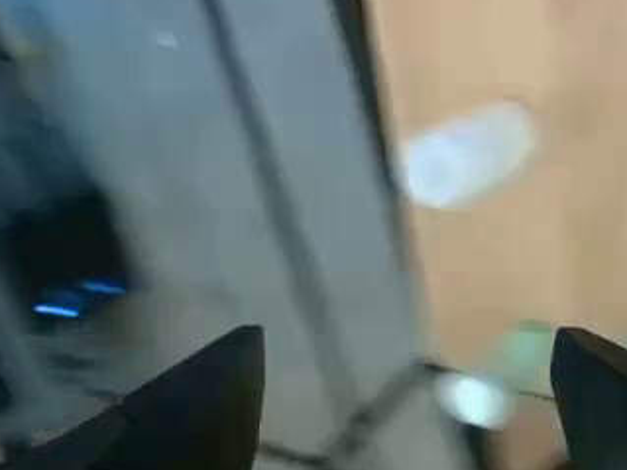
Tell me the distance between the camera and pixel (168,195). (Unit: metres) No need to be exact. Answer in a sentence.
Along the camera's viewing axis, pixel (168,195) is 2.4 m out.
Pixel (164,233) is how far from the camera in metres? No need to be exact. Answer in a sentence.
The camera sees pixel (164,233) at a depth of 2.6 m.
I want to know how far pixel (113,297) is from the camera. (Unit: metres) No need to be exact. Answer in a sentence.
Relative to the camera, pixel (113,297) sits at a depth of 2.9 m.
